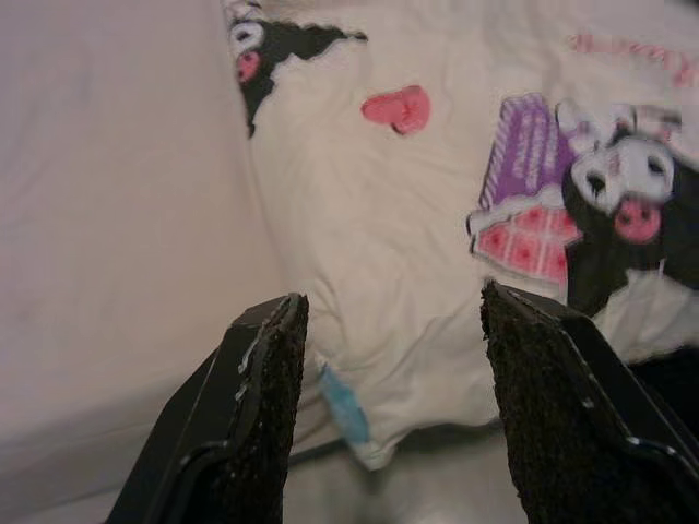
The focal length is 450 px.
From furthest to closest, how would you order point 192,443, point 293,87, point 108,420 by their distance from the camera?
point 293,87, point 108,420, point 192,443

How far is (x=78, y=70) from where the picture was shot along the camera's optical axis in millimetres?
577

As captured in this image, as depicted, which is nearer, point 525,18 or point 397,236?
point 397,236

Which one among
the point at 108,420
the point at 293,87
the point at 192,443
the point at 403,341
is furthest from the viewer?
the point at 293,87

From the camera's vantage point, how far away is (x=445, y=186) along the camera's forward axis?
1.247ft

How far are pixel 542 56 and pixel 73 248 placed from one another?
0.516 metres

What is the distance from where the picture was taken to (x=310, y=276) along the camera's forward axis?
0.360 metres

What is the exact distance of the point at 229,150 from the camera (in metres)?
0.478

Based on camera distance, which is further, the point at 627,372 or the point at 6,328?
the point at 6,328

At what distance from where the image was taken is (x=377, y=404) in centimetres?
33.9

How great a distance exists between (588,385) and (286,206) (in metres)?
0.359

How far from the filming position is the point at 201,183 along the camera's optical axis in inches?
18.08

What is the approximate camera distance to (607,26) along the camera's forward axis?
0.494 m

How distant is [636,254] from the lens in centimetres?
35.7

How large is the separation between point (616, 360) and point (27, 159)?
605 mm

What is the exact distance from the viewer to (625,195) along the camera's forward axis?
1.196ft

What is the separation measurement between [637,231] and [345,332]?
0.824ft

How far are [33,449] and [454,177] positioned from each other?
1.391 feet

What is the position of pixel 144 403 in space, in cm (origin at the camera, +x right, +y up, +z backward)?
(-17.4, -11.7, -36.9)

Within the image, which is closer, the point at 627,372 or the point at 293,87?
the point at 627,372

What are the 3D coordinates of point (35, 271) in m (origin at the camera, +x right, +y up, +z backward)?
(-0.302, -0.007, -0.419)

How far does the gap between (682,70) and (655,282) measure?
0.241 metres

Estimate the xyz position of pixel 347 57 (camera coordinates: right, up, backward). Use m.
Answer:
(-0.005, 0.230, -0.491)
